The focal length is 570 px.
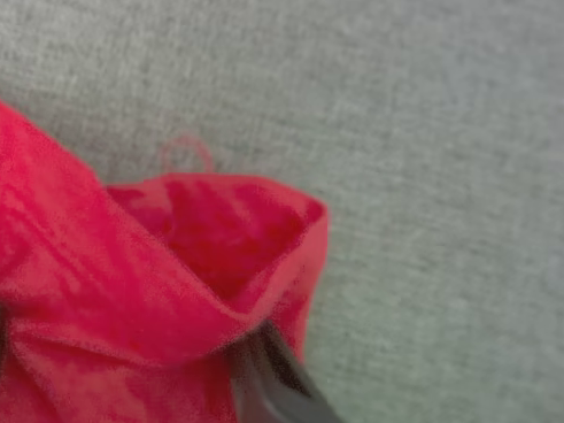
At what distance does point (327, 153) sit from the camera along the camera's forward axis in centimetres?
13.1

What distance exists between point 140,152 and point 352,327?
0.057 m

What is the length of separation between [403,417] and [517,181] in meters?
0.057

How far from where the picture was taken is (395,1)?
14.2 cm

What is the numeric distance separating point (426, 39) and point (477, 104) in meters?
0.018

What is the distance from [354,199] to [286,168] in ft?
0.052

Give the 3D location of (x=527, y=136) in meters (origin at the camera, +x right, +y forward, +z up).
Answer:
(0.051, 0.145, 0.016)

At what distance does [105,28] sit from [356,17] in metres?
0.055

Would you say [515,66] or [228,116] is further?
[515,66]

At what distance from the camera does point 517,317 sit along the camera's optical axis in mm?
136

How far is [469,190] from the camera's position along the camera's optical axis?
0.139 m

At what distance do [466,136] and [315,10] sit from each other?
1.69 inches

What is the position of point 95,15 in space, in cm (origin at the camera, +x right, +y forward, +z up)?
(-3.9, 12.0, 4.3)

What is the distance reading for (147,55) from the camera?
0.403 ft

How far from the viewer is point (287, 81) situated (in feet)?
0.433

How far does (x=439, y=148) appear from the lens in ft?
0.456

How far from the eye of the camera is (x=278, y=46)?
132mm

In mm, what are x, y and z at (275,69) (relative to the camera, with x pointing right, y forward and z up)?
(-2, 131, 31)

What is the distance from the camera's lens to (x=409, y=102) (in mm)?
139
